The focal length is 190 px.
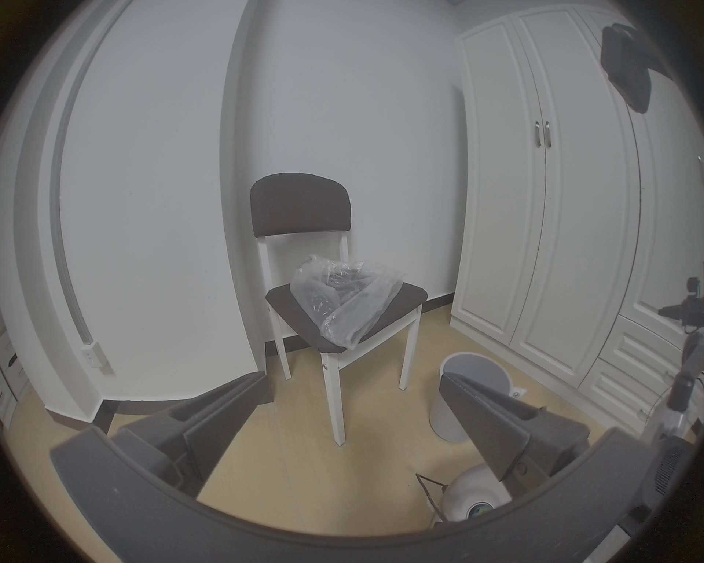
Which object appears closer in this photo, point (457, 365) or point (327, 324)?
point (327, 324)

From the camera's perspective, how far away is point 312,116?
2.062ft

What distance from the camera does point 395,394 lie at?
68.1cm

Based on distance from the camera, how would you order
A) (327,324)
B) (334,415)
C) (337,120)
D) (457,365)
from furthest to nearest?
(337,120) → (457,365) → (334,415) → (327,324)

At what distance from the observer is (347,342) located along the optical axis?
309 millimetres

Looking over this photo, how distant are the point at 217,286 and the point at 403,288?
541 millimetres

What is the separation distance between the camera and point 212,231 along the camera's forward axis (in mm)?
410

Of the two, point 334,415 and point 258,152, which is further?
point 258,152

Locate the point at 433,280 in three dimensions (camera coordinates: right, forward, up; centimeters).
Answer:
(56.2, 123.6, 0.7)

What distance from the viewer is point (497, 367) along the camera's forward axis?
0.478m

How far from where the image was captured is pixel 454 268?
1.295 m

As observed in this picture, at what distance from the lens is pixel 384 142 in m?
0.789

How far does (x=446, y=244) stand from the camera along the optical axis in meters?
1.177

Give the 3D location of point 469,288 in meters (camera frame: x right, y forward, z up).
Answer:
(0.645, 0.938, -0.036)

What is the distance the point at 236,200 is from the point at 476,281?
1173 mm

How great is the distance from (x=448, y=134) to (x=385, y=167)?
56.2cm

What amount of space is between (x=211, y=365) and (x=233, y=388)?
2.093ft

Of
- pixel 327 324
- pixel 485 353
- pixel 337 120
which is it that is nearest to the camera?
pixel 327 324

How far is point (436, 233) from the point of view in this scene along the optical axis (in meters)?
1.108

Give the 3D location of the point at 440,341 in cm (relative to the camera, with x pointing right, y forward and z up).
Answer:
(49.7, 98.2, -33.5)

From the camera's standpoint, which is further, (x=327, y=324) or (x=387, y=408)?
(x=387, y=408)

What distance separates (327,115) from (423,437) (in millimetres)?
1287

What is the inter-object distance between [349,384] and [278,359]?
38.3 centimetres
